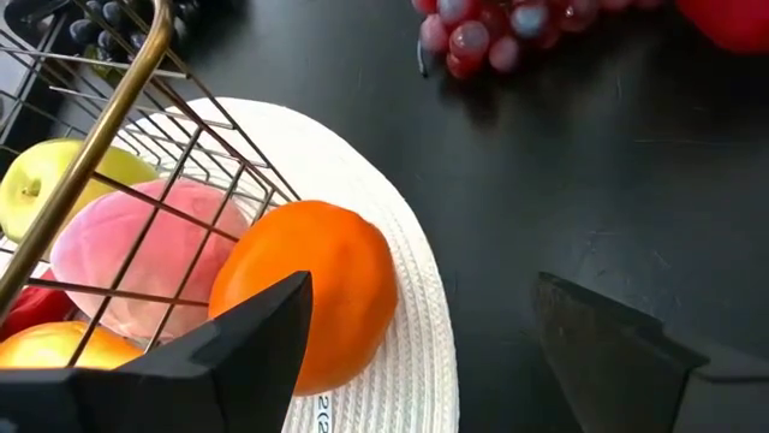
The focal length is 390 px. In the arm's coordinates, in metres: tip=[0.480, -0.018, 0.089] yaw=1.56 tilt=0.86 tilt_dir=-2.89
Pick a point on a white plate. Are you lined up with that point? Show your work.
White plate: at (409, 300)
Spot straight below the gripper: (459, 334)
Offset right in the image ≈ -0.021 m
Offset up in the image ≈ 0.017 m
Image right, in the arm's axes = (cos(yaw), sin(yaw)) = (cos(1.56), sin(1.56)) = (0.011, 1.000)
Image up, in the arm's axes = (-sin(yaw), cos(yaw)) = (-1.000, 0.011)
Move = offset right × image right + offset up × image up = -0.021 × (0.011, 1.000) + 0.017 × (-1.000, 0.011) = (-0.017, -0.021) m
Goal = tip + move = (0.480, -0.018) + (-0.017, -0.021) = (0.463, -0.039) m
Distance to move = √((-0.017)² + (-0.021)²) = 0.027 m
Lined up (within 0.02 m)? 0.027 ≥ 0.02, so no
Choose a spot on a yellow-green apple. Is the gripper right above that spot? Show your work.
Yellow-green apple: at (43, 181)
Spot straight below the gripper: (459, 334)
Offset right in the image ≈ -0.194 m
Offset up in the image ≈ 0.075 m
Image right, in the arm's axes = (cos(yaw), sin(yaw)) = (cos(1.56), sin(1.56)) = (0.011, 1.000)
Image up, in the arm's axes = (-sin(yaw), cos(yaw)) = (-1.000, 0.011)
Move = offset right × image right + offset up × image up = -0.194 × (0.011, 1.000) + 0.075 × (-1.000, 0.011) = (-0.077, -0.193) m
Goal = tip + move = (0.480, -0.018) + (-0.077, -0.193) = (0.403, -0.211) m
Distance to move = √((-0.077)² + (-0.193)²) = 0.208 m
Lined up (within 0.02 m)? 0.208 ≥ 0.02, so no
